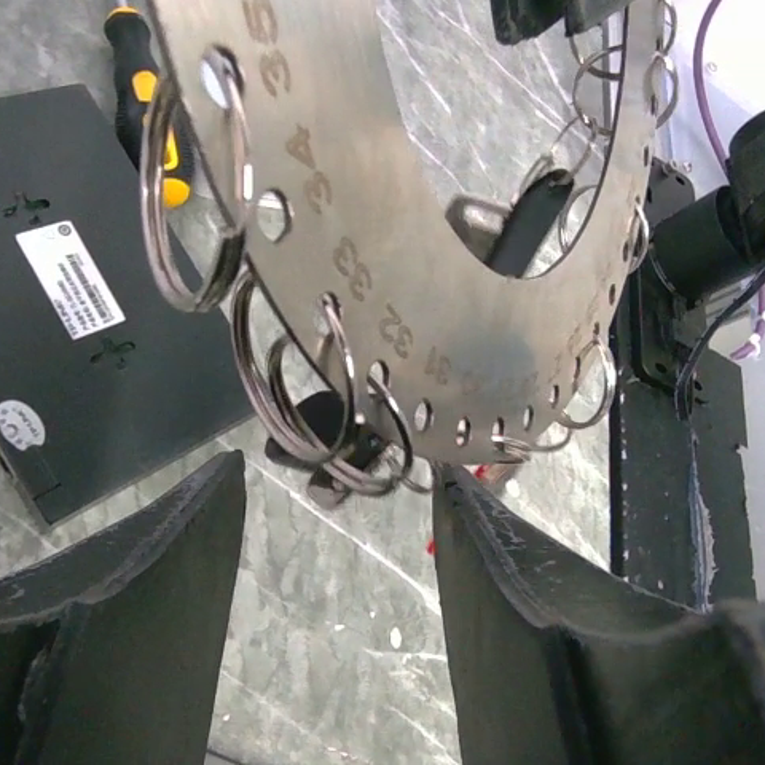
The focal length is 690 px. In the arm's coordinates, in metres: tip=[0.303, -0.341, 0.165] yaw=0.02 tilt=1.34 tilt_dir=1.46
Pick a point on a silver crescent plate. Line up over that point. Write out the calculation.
Silver crescent plate: pixel (474, 335)
Spot straight below the gripper: (338, 467)
Offset right in the picture ~ -0.012 m (measured parallel to the ground, though from here the point appears right of the landing spot)
Offset up in the picture ~ -0.002 m
Picture right, in the arm's axes = (cos(yaw), sin(yaw)) = (cos(0.02), sin(0.02)) = (1.000, 0.020)
Picture up, in the arm's axes = (-sin(yaw), cos(yaw)) = (-0.020, 1.000)
Move = offset right * picture right + offset up * picture up = -0.012 * (1.000, 0.020) + (-0.002) * (-0.020, 1.000) = (-0.012, -0.002) m
Goal = tip + move = (0.303, -0.341) + (-0.012, -0.002) = (0.291, -0.343) m
Distance to move = sqrt((-0.012)**2 + (-0.002)**2) = 0.012 m
Already lined up (within 0.02 m)? 0.012 < 0.02, so yes
